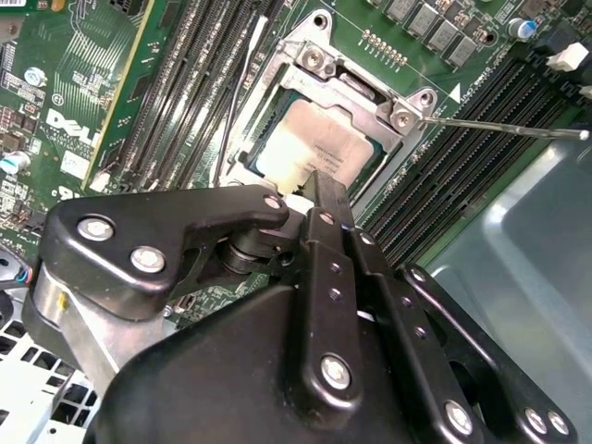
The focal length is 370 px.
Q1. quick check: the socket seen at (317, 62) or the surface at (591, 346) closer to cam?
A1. The surface at (591, 346)

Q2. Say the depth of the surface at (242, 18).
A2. 14 cm

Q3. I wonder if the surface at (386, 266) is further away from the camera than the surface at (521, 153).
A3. No

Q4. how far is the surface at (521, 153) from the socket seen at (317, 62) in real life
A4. 10 cm

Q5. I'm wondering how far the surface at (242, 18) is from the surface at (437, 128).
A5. 10 cm

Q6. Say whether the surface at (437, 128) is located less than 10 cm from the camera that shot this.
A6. No

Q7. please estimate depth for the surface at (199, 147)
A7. 17 cm

